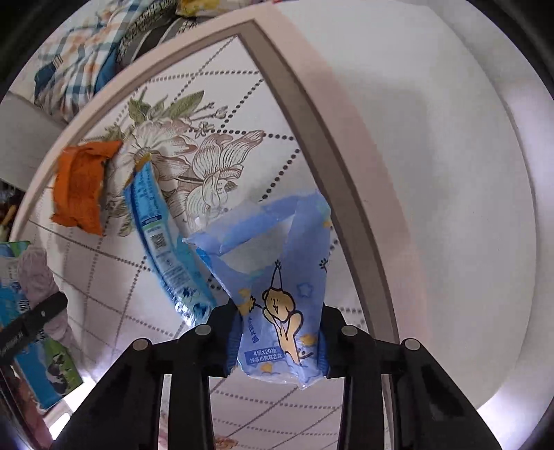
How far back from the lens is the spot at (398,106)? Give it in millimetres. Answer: Its depth is about 127 millimetres.
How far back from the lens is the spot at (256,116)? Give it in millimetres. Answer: Its depth is about 136 millimetres.
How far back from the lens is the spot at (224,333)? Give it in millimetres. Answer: Its depth is about 78 millimetres.
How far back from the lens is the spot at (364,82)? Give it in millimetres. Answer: Its depth is about 127 millimetres.
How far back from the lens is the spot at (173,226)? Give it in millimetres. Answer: Its depth is about 139 millimetres.
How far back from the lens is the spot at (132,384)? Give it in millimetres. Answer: Its depth is about 44 millimetres.
